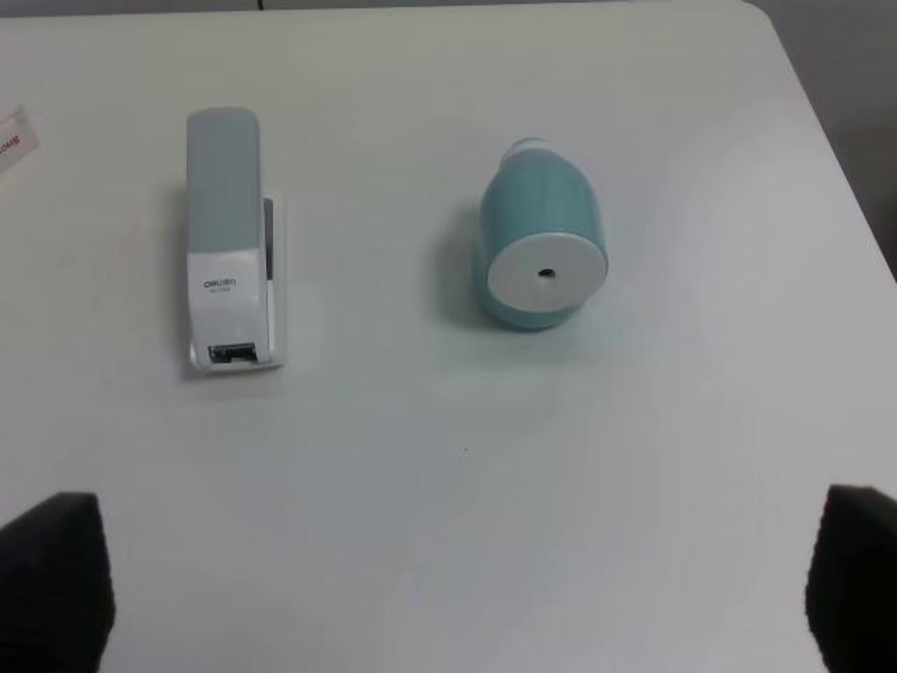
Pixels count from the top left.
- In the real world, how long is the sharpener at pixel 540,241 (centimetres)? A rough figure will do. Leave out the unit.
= 10
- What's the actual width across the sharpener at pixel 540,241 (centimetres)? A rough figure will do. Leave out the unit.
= 6
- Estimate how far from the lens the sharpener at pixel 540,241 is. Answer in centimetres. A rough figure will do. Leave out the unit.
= 40
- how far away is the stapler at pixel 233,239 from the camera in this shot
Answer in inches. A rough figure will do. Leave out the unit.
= 17
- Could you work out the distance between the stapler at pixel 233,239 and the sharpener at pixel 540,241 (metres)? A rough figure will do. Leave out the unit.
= 0.15
